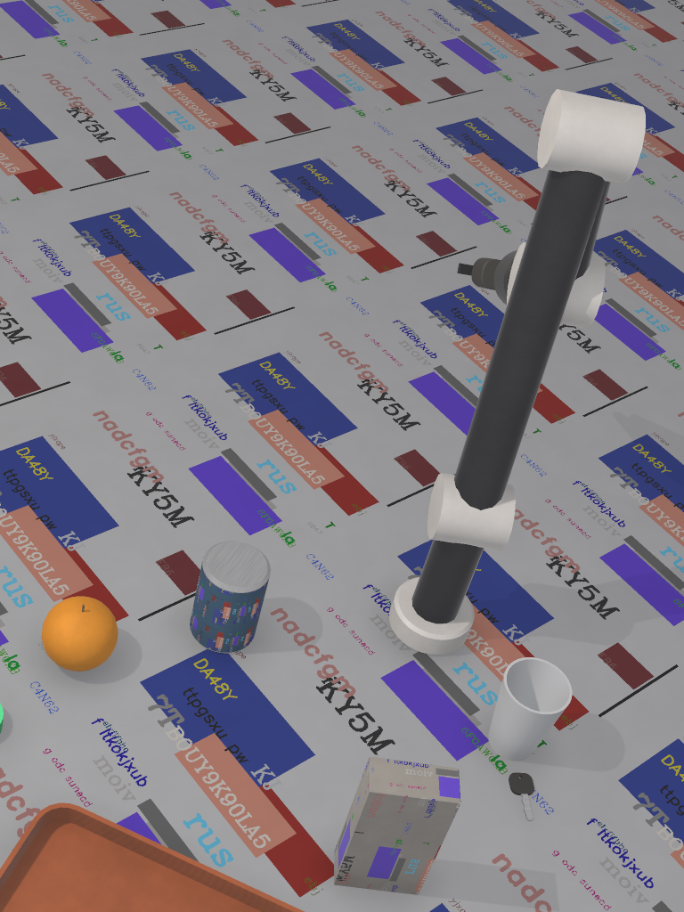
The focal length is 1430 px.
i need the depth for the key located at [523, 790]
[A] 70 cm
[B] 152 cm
B
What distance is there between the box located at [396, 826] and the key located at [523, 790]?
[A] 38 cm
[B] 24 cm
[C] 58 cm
B
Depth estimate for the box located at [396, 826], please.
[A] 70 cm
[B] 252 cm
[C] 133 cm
C
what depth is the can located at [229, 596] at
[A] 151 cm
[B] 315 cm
A
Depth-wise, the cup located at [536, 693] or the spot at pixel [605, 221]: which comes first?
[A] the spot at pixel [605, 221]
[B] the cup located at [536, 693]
B
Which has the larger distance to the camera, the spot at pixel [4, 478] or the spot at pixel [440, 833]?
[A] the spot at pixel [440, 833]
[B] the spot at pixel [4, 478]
B
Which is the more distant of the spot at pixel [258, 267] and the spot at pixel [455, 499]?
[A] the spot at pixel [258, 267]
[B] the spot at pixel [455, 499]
A
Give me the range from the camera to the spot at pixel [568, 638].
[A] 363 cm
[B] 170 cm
B
